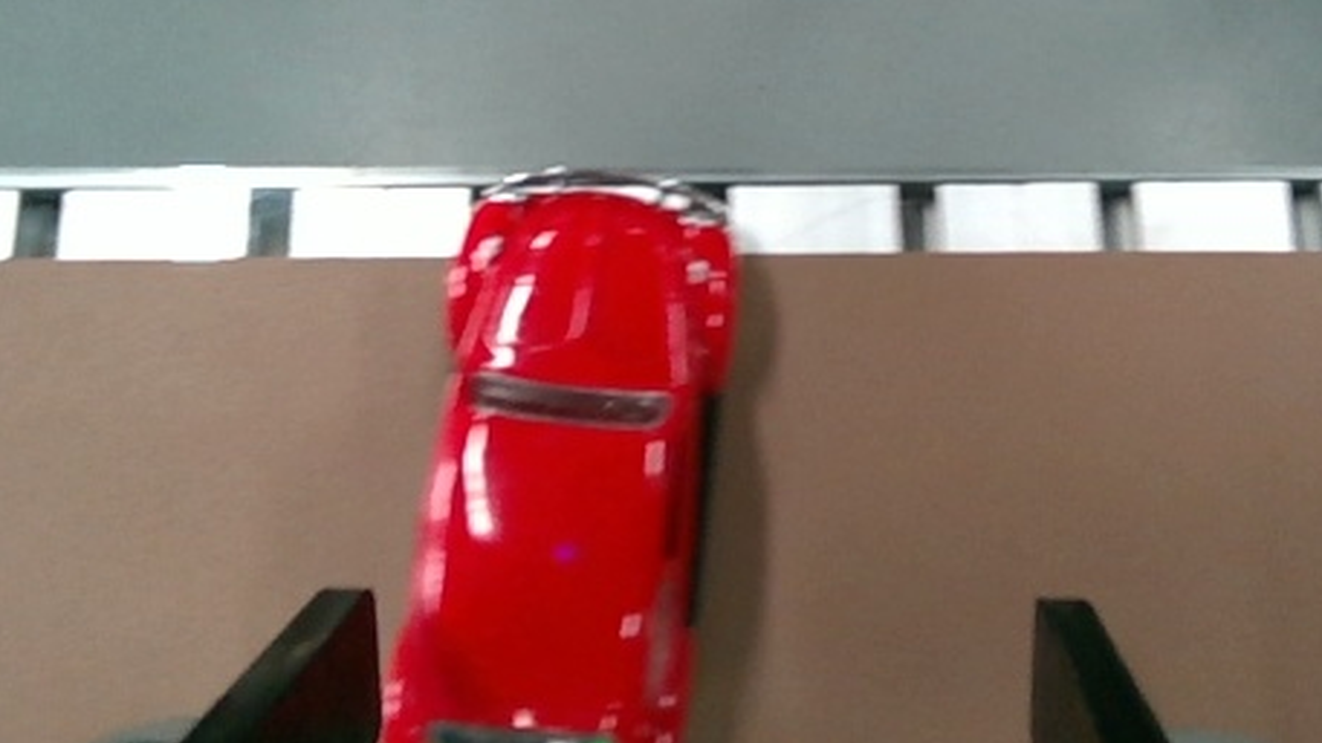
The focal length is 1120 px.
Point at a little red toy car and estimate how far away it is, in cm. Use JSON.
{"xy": [539, 675], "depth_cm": 15.7}
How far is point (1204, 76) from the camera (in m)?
1.041
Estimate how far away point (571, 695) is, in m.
0.157
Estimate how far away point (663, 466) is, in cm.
16.4
